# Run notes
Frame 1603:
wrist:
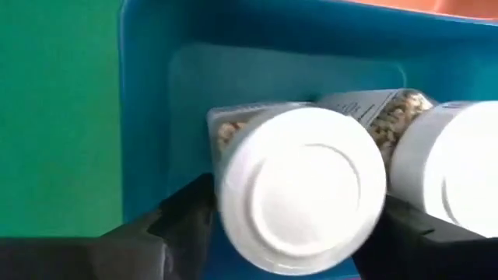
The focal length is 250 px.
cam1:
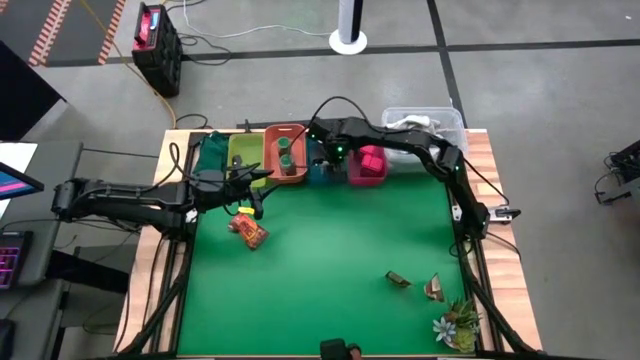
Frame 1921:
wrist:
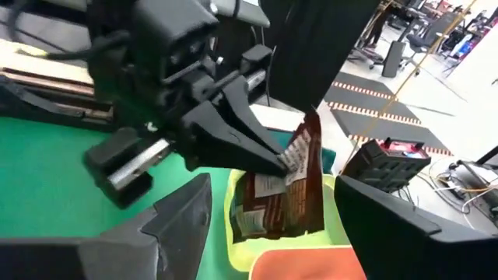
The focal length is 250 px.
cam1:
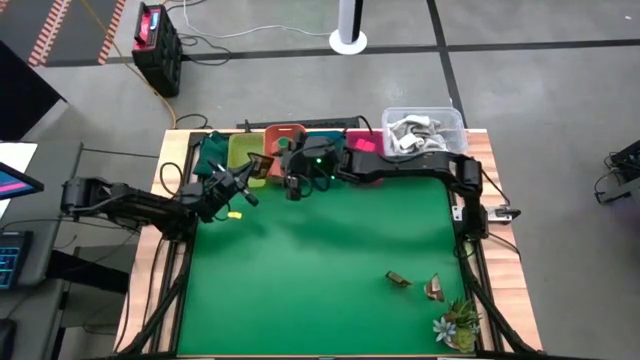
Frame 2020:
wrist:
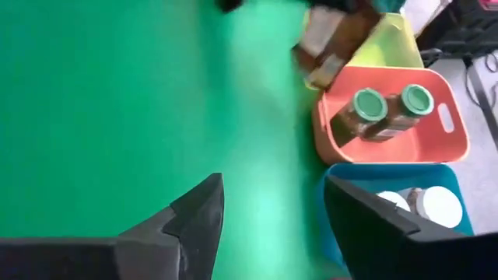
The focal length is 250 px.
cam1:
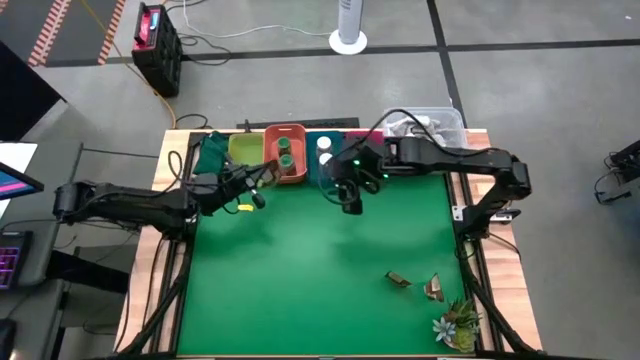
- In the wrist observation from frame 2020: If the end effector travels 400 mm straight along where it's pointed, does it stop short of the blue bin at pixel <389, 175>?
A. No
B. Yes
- A
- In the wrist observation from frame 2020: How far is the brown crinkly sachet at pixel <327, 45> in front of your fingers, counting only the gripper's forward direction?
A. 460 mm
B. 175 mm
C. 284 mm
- B
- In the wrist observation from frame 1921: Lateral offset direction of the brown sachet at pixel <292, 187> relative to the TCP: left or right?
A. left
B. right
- B
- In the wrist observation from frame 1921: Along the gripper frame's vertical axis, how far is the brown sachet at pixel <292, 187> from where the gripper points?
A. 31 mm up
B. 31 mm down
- B
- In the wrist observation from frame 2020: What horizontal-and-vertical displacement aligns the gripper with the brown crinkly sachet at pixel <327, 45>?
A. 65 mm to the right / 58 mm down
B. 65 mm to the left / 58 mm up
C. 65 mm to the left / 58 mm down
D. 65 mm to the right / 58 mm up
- D
